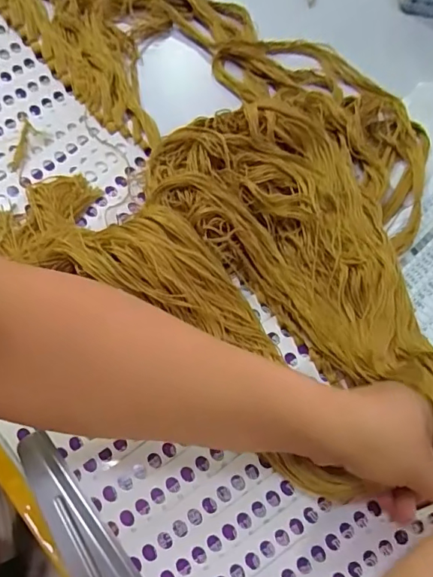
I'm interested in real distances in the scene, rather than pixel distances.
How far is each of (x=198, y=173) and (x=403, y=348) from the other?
213 mm

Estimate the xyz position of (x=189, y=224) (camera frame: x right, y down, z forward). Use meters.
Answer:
(-0.022, -0.045, 0.388)

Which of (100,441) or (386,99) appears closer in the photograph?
(100,441)

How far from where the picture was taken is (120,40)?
0.532 m

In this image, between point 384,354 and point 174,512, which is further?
point 384,354

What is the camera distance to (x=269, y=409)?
0.267m

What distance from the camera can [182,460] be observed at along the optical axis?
0.343m

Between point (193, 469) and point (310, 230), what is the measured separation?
0.213 meters

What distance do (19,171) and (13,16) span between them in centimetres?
18.7

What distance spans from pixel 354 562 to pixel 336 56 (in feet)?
1.568

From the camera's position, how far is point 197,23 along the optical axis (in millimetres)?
547

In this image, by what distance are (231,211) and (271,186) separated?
1.91 inches

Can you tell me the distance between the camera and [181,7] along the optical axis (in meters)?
0.552

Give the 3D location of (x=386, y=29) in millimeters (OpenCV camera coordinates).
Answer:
(198, -293, 634)

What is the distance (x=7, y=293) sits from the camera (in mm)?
241

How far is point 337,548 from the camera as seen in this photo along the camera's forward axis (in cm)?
32.0

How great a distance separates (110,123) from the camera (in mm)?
476

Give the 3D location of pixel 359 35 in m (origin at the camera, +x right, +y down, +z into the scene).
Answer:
(0.168, -0.288, 0.637)

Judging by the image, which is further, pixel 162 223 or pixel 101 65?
pixel 101 65

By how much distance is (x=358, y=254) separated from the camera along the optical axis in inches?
15.87

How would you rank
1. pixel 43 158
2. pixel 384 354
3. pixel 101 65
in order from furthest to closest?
pixel 101 65 → pixel 43 158 → pixel 384 354

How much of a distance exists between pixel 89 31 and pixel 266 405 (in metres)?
0.443

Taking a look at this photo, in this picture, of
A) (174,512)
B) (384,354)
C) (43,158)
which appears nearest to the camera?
(174,512)
